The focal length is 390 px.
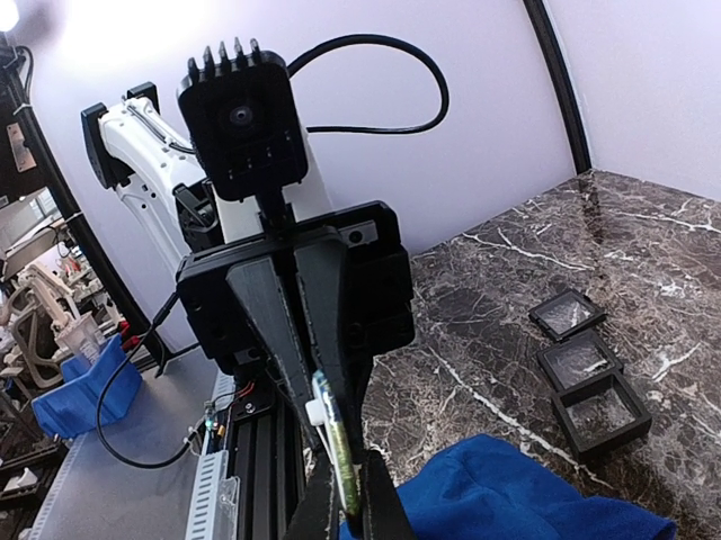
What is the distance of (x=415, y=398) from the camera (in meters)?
0.400

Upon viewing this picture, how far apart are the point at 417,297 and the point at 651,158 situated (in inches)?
20.07

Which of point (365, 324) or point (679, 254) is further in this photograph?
point (679, 254)

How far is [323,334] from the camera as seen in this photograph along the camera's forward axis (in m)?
0.121

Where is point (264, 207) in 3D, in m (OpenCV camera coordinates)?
(-0.036, -0.026, 0.155)

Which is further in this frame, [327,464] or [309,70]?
[309,70]

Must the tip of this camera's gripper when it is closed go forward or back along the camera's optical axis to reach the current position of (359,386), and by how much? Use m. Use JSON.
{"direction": "forward", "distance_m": 0.053}

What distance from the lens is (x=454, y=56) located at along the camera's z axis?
619 millimetres

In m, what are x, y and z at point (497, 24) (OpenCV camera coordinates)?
(0.285, -0.478, 0.605)

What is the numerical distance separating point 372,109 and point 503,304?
397 millimetres

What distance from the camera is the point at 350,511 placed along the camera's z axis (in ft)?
0.238

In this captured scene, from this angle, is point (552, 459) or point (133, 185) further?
point (133, 185)

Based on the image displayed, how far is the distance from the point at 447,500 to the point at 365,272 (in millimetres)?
156

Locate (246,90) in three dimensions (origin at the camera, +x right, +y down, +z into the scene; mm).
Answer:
(-32, -56, 108)

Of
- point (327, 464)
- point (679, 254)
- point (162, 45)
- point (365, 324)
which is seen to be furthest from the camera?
point (162, 45)

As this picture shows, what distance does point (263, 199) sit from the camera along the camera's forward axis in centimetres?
15.2

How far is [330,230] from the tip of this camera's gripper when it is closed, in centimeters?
9.2

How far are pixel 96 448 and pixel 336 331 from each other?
0.693 m

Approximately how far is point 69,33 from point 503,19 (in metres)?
0.833

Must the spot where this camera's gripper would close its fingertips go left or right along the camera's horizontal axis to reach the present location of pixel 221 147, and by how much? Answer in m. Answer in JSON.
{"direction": "left", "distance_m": 0.043}

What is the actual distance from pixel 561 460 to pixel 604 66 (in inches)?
26.53

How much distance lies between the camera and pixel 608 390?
0.286 meters

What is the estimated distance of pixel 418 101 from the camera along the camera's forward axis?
2.099ft

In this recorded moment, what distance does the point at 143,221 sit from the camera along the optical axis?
434mm

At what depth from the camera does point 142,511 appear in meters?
0.376

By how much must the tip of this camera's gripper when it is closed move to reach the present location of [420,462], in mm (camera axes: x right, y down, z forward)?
(65, 127, 230)

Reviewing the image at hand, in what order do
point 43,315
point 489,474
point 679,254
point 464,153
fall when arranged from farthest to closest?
point 43,315 > point 464,153 > point 679,254 > point 489,474
